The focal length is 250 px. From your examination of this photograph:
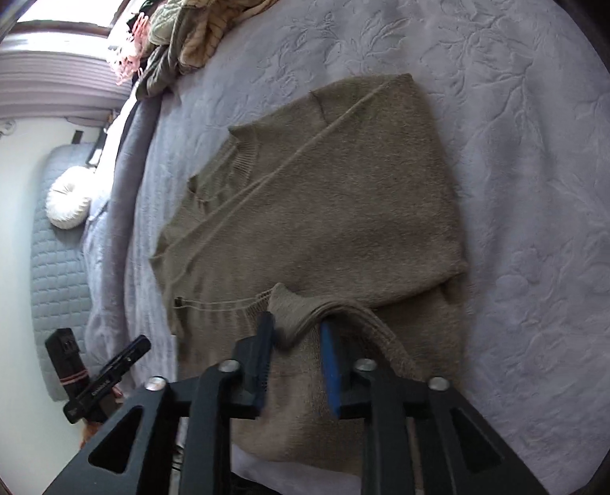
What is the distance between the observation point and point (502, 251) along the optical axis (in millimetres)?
114

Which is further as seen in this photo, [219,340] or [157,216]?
[157,216]

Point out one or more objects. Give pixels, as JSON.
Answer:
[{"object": "round white cushion", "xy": [68, 203]}, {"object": "grey padded headboard", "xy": [59, 264]}]

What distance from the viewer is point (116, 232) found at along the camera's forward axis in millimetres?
526

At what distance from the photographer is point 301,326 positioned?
110mm

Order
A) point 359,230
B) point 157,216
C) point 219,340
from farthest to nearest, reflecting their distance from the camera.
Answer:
1. point 157,216
2. point 219,340
3. point 359,230

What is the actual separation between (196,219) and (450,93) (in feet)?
1.058

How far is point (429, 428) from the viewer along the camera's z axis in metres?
0.049

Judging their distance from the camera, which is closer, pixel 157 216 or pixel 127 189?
pixel 157 216

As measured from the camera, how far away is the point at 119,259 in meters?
0.542

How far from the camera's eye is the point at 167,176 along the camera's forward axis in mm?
397

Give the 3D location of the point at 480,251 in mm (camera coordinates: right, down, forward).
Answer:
(109, 1, 124)

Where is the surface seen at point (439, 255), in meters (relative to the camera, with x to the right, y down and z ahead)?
(0.082, 0.004, 0.134)

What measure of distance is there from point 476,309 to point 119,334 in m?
0.849

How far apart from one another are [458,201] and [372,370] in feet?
0.400

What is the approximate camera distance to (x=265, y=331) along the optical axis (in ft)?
0.327

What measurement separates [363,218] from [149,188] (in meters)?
0.509

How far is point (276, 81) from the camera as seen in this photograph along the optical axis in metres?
0.229
